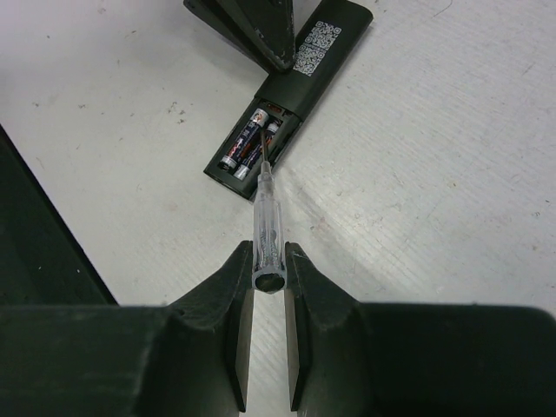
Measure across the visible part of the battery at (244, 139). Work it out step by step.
True size ~ 4.6 cm
Edge pixels: (224, 169), (265, 111)
Size in the image = sqrt((265 - 224)**2 + (169 - 111)**2) = 71 px
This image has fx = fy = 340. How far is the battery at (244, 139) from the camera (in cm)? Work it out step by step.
Depth = focal length * true size / size in the image = 340 * 4.6 / 71 = 22.0 cm
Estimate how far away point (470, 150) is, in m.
0.194
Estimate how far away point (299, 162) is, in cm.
21.9
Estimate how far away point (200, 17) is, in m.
0.233
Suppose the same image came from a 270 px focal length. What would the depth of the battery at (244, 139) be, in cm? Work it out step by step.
Depth = focal length * true size / size in the image = 270 * 4.6 / 71 = 17.5 cm
